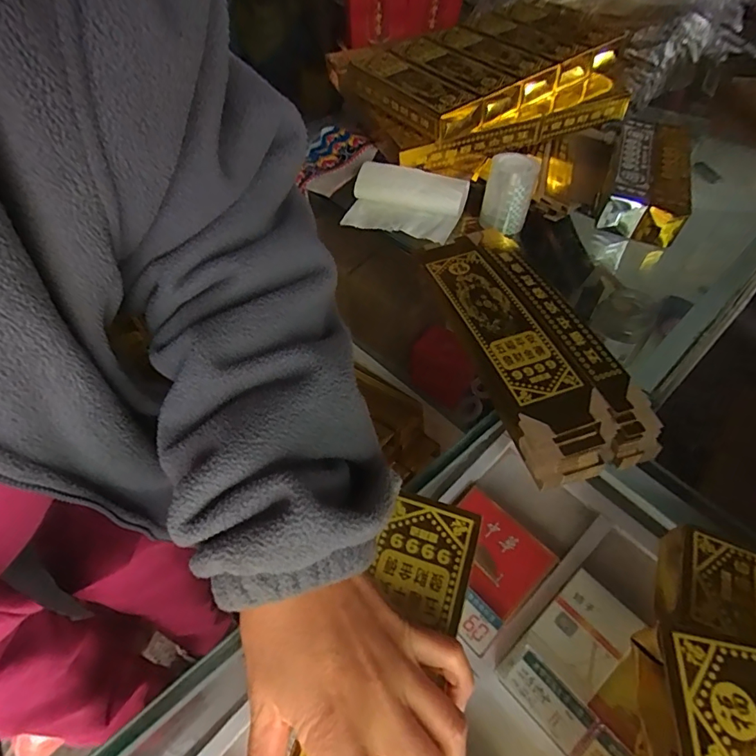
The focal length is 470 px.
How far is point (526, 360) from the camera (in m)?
0.385
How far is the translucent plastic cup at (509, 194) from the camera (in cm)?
51.3
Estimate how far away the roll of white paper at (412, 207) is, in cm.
53.7
